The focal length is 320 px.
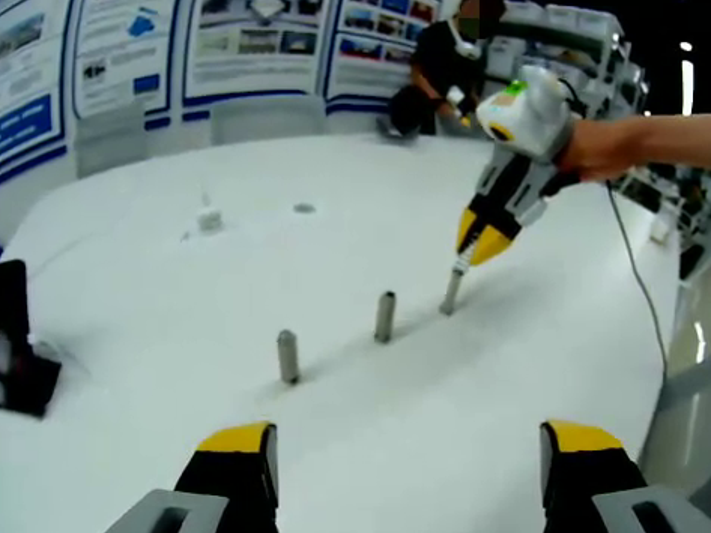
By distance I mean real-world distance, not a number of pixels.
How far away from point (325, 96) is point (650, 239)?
2177 millimetres

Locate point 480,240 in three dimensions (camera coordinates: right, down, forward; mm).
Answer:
(122, -26, 296)

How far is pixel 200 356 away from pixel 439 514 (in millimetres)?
246

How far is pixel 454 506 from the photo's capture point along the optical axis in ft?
0.568

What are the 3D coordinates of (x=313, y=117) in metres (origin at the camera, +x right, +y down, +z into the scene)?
(-0.169, -0.543, 1.078)

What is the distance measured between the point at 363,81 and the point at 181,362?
2.455m

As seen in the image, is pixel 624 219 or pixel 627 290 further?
pixel 624 219

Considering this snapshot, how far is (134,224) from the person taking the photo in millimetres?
468

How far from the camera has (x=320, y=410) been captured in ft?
0.793

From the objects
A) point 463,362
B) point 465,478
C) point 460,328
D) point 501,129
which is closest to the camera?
point 465,478

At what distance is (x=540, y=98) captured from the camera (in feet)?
0.649

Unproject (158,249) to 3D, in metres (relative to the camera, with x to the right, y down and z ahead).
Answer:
(-0.296, -0.027, 0.411)

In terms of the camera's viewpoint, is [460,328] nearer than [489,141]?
Yes

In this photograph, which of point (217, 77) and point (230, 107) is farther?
point (217, 77)

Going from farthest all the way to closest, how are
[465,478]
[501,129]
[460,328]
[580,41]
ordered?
[580,41]
[460,328]
[501,129]
[465,478]

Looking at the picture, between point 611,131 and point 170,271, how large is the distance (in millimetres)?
531

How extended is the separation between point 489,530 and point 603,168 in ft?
1.123

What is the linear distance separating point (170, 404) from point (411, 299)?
28.3 centimetres

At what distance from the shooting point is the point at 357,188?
65.9 centimetres

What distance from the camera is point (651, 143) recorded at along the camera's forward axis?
19.3cm

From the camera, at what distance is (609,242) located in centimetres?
61.0

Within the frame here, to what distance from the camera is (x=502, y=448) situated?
21.2 centimetres

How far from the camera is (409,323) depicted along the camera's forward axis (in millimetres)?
337
